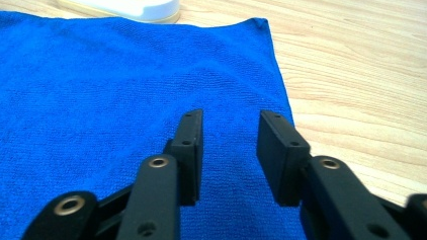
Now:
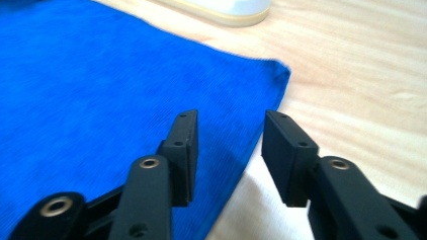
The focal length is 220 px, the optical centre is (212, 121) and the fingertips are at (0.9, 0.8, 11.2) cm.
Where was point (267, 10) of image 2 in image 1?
[177, 13]
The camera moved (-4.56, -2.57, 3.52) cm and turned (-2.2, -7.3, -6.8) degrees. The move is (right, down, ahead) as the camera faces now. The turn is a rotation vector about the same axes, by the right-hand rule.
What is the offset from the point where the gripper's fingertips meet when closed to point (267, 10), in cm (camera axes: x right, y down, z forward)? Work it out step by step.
Match in image 1: (177, 13)
Lens distortion: small
Without the rotation = (177, 13) rotated by (2.2, 7.3, 6.8) degrees = (218, 2)
Shift in x = 218 − 267 = -49 px
Pixels from centre = 218 − 212 = 6 px
Depth = (focal length × move right − pixels from centre × move ahead) / shift = (220 × (-4.56) − 6 × 3.52) / (-49) = (-1003.2 − 21.12) / (-49) = -1024.32 / (-49) = 20.9 cm
Right of the camera = (x − centre x) × depth / focal length = (267 − 212) × 20.9 / 220 = 5.2 cm
Down from the camera = (y − centre y) × depth / focal length = (10 − 121) × 20.9 / 220 = -10.5 cm
From the fingertips = (right, down, depth) − fingertips = (5.2, -10.5, 20.9) − (0.9, 0.8, 11.2) = (4.3, -11.3, 9.7) cm
Between the fingers? no
